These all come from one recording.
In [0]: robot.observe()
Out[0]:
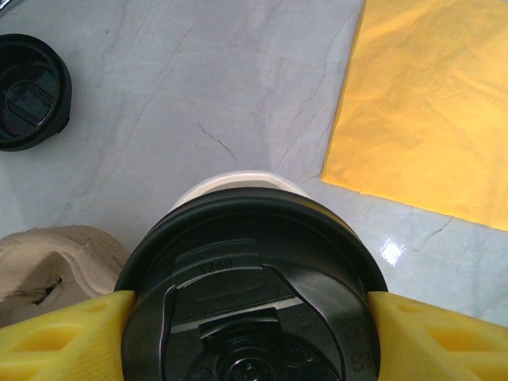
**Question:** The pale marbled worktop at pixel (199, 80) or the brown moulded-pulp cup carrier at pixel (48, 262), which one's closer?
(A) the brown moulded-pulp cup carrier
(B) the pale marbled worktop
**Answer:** A

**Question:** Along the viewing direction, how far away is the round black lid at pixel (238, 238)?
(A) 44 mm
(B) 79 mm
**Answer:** B

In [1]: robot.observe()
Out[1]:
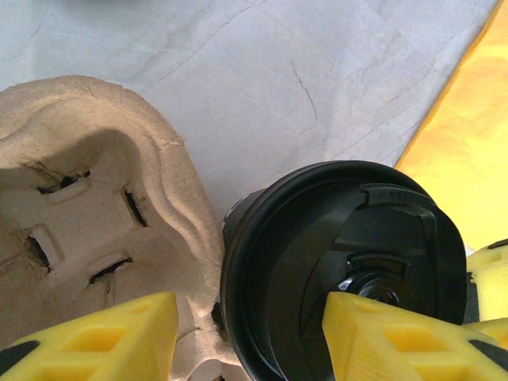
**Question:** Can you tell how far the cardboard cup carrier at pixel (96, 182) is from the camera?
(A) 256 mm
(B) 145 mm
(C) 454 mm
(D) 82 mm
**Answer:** B

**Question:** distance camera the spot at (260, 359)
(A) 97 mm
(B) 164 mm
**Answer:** A

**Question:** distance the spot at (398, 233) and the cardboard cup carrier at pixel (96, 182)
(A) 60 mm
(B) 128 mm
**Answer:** B

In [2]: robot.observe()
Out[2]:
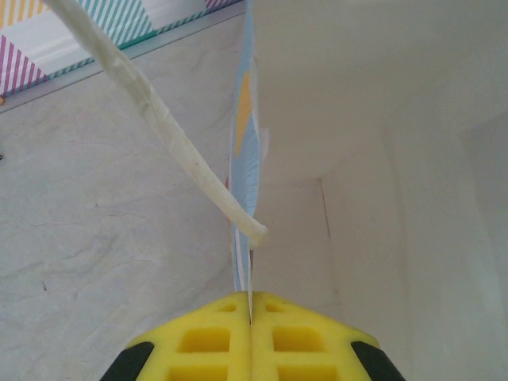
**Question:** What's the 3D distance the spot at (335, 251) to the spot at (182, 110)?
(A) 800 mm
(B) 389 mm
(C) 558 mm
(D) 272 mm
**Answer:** D

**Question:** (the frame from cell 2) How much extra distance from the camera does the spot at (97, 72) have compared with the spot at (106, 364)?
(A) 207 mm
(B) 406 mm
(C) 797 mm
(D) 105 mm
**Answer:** D

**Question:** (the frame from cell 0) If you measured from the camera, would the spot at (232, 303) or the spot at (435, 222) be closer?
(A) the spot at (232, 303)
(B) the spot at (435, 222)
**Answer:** A

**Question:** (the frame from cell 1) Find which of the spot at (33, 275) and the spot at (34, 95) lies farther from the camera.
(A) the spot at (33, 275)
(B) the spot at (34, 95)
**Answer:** A

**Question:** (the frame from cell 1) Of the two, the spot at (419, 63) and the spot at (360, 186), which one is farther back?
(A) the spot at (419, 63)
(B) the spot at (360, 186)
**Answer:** A

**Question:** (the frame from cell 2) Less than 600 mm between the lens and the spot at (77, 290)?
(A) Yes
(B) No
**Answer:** A

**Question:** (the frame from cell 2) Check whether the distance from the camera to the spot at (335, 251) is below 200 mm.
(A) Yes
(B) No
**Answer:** B

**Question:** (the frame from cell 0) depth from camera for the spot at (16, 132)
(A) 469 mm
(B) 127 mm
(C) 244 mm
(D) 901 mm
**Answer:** C

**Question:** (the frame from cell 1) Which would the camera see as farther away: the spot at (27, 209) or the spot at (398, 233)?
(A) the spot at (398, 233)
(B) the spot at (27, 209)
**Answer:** B

